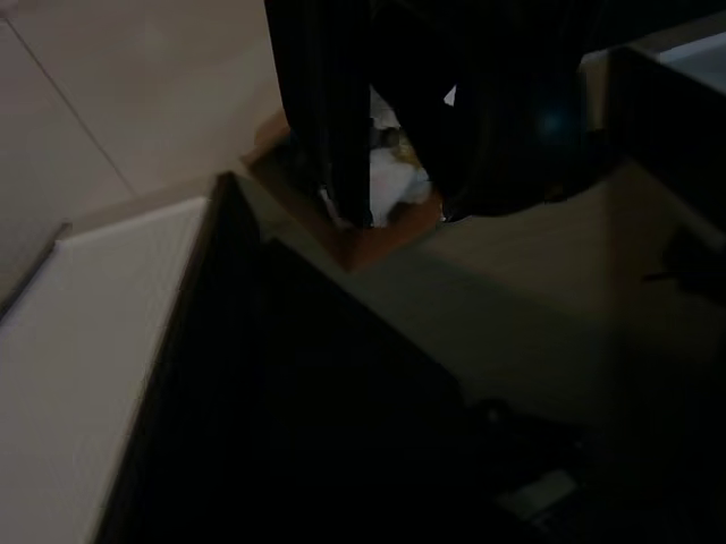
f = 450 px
Query: What is the depth value of the point at [69, 227], in m?
Result: Roughly 0.868 m.
Query: Quick one: depth of the point at [157, 166], in m?
Result: Roughly 0.841 m.
Query: The point at [151, 217] is less than 1.3 m from camera, true?
Result: Yep.
Query: Which is further into the scene, the point at [253, 162] or the point at [411, 214]?
Result: The point at [411, 214].
Query: How far is the point at [69, 227] away from the point at [157, 166], in m?
Result: Roughly 0.216 m.
Query: Measure the point at [168, 212] to the point at [411, 214], straight line. Report lengths in m.
Result: Roughly 0.440 m.
